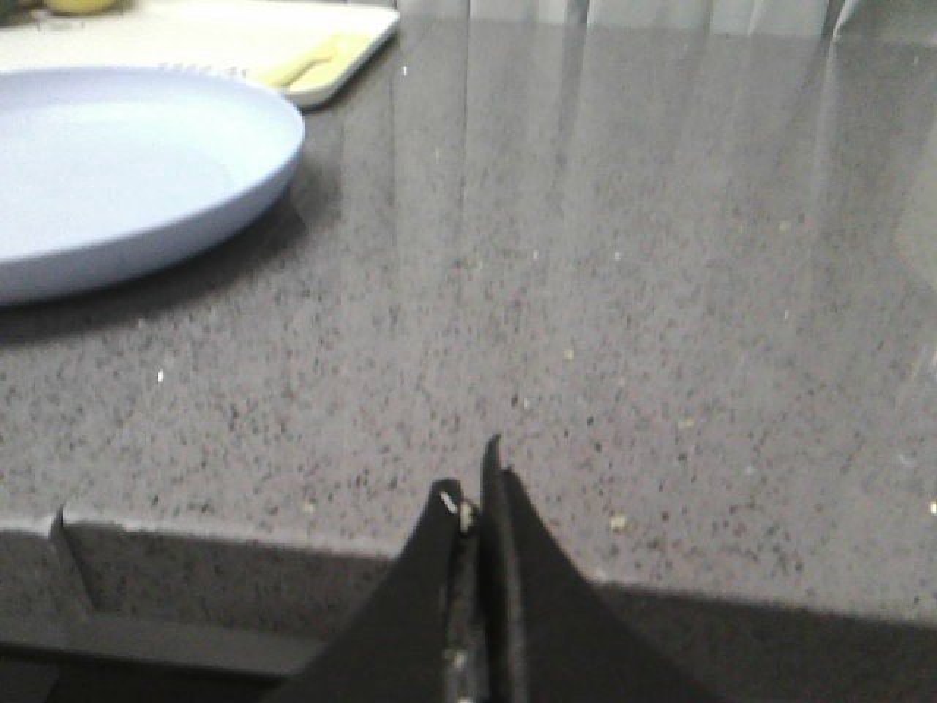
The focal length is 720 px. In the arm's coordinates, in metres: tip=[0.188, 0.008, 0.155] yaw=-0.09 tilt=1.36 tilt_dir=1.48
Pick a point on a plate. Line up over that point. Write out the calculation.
Plate: pixel (135, 167)
Going straight down, the gripper lands: below the picture
Error right in the picture ≈ -0.167 m
Error up in the picture ≈ 0.266 m
Picture right, in the arm's axes = (cos(yaw), sin(yaw)) = (cos(-0.09), sin(-0.09)) = (0.996, -0.090)
Picture up, in the arm's axes = (-sin(yaw), cos(yaw)) = (0.090, 0.996)
Move = error right × picture right + error up × picture up = -0.167 × (0.996, -0.090) + 0.266 × (0.090, 0.996) = (-0.142, 0.280) m
Target = tip + move = (0.188, 0.008) + (-0.142, 0.280) = (0.046, 0.288) m
Distance to move = √((-0.142)² + 0.280²) = 0.314 m
Lined up before moving (within 0.02 m)? 0.314 ≥ 0.02, so no
